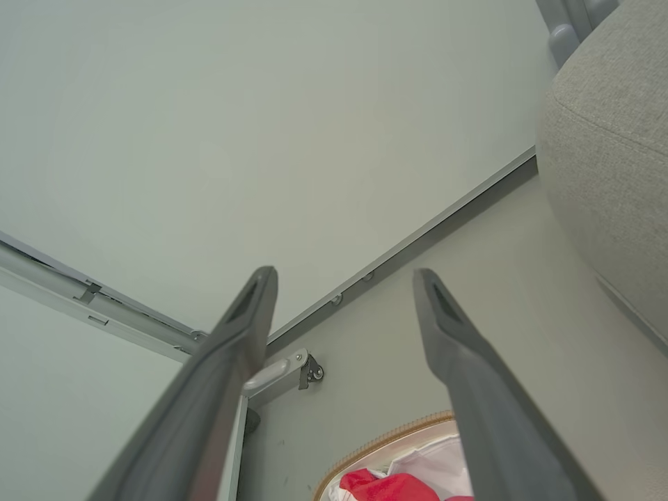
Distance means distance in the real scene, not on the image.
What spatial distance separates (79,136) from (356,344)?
2.150 feet

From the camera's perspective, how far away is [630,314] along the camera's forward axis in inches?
17.25

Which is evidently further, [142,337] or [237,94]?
[142,337]

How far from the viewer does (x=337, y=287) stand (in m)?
0.804

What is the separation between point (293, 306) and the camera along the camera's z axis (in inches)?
32.82

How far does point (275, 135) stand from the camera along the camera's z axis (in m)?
0.575

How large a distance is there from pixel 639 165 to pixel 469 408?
24.6 centimetres

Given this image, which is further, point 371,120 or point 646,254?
point 371,120

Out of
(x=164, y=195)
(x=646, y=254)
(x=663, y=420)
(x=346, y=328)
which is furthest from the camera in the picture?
(x=346, y=328)

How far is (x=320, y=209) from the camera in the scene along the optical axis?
2.197 ft

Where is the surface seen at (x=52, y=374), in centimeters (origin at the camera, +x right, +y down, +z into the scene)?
(-47.3, 20.9, 55.6)

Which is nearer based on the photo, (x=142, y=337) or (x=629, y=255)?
(x=629, y=255)

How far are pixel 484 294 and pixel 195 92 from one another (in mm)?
588

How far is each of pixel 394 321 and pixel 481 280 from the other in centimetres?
19.6

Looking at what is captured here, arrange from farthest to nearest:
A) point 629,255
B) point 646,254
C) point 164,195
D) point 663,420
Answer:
1. point 164,195
2. point 663,420
3. point 629,255
4. point 646,254

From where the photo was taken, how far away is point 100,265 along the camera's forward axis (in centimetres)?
71.3

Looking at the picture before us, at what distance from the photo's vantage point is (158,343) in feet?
2.406

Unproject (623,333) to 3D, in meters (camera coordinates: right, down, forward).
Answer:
(0.375, 0.108, 0.432)

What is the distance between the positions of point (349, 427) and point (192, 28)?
2.356 feet

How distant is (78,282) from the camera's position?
0.692m

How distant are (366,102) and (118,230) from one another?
0.530m

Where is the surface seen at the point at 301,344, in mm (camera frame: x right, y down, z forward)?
(-87, 254, 917)

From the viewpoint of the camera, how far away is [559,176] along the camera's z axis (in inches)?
12.28
